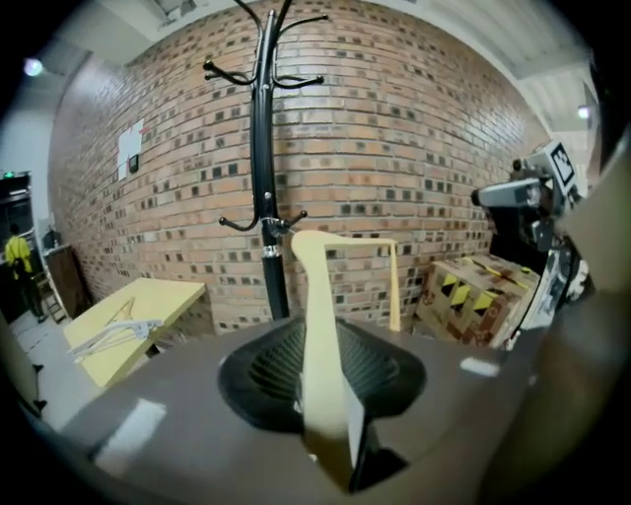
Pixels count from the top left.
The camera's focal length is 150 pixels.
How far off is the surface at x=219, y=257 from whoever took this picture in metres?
approx. 0.585 metres
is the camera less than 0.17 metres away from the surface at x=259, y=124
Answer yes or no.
no
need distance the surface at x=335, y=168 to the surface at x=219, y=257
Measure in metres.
approx. 0.610 metres
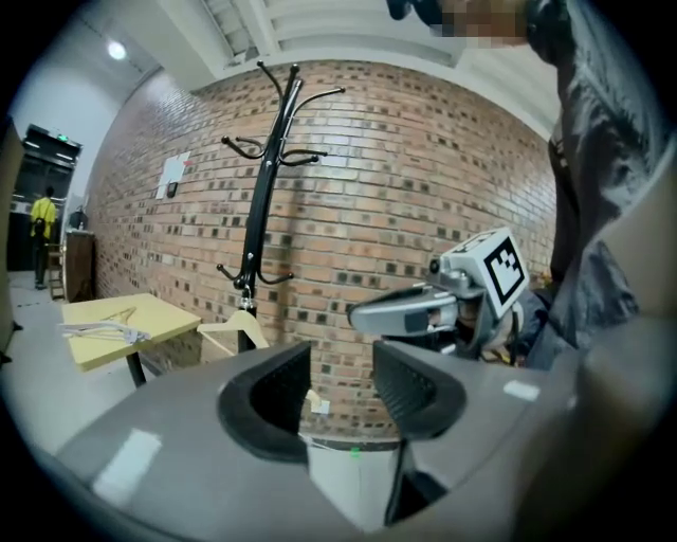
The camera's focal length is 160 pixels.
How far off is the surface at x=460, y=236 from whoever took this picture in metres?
approx. 0.606 metres
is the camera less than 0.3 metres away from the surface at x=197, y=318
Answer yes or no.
no
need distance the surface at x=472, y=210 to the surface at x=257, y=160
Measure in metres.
approx. 1.027 metres
